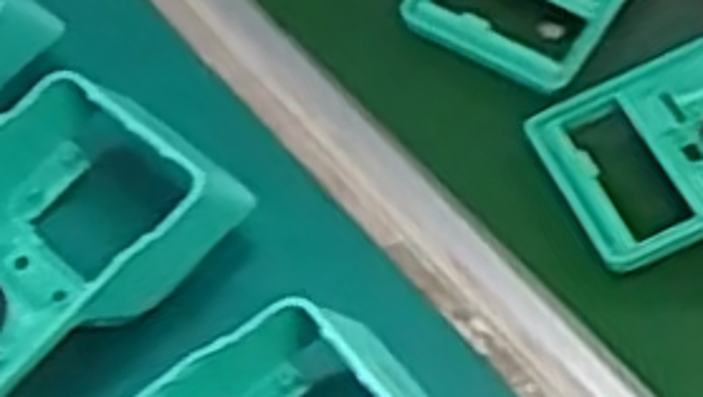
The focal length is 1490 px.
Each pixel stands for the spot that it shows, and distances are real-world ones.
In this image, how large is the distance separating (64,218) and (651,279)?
23.0 centimetres

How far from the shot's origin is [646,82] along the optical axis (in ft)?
2.064

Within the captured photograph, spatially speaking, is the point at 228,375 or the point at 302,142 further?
the point at 302,142

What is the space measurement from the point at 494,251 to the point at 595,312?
0.046 metres

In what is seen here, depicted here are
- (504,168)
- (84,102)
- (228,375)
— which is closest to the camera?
(228,375)

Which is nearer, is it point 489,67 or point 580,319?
point 580,319

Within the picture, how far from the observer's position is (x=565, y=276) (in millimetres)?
599

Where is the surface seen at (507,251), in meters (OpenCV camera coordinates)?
(0.063, 0.022, 0.613)

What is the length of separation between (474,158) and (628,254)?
0.093 metres

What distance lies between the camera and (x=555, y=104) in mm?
632

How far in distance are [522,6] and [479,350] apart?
0.188m

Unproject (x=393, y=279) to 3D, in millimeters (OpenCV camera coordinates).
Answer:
(16, 31, 576)

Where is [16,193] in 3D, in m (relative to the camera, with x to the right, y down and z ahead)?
(-0.129, -0.002, 0.569)

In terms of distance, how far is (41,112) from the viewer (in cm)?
55.9

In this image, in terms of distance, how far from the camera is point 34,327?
0.514 metres

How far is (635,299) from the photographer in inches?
23.15

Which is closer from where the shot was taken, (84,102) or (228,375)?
(228,375)

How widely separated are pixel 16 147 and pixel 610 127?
0.243 m

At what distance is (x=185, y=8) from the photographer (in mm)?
681

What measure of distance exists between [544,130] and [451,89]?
0.061m

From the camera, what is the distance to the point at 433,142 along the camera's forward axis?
2.205ft

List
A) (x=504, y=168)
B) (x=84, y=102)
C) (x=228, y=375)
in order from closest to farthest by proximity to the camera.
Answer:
(x=228, y=375) → (x=84, y=102) → (x=504, y=168)

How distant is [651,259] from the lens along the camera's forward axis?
586 mm
